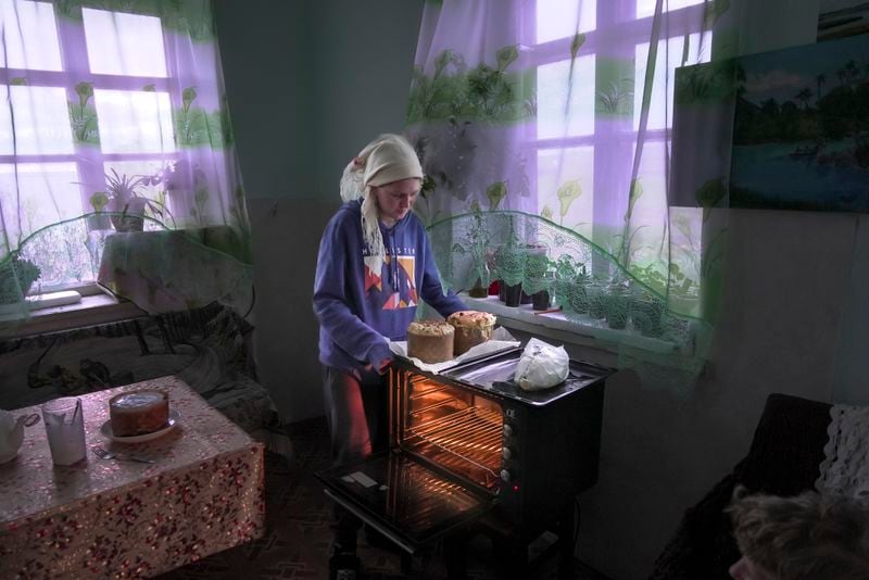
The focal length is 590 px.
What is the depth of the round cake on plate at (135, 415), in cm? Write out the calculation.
Edge pixels: (109, 412), (170, 412)
Physical size ≈ 17.0 cm
Apparent size = 170 - 109 = 61 px
Distance from the camera = focal length × physical size / apparent size = 590 × 17.0 / 61 = 164.4 cm
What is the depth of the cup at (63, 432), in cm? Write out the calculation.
Edge pixels: (60, 398), (71, 466)
Physical size ≈ 17.7 cm
Apparent size = √((71 - 60)² + (466 - 398)²) = 69 px
Distance from the camera = focal length × physical size / apparent size = 590 × 17.7 / 69 = 151.3 cm
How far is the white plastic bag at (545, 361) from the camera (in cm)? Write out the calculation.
Edge pixels: (515, 369), (569, 369)
Physical size ≈ 16.7 cm
Apparent size = 569 - 515 = 54 px
Distance from the camera = focal length × physical size / apparent size = 590 × 16.7 / 54 = 182.5 cm
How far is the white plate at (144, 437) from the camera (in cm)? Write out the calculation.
Edge pixels: (101, 434), (179, 422)
Physical size ≈ 22.1 cm
Apparent size = √((179 - 101)² + (434 - 422)²) = 79 px
Distance from the camera = focal length × physical size / apparent size = 590 × 22.1 / 79 = 165.1 cm
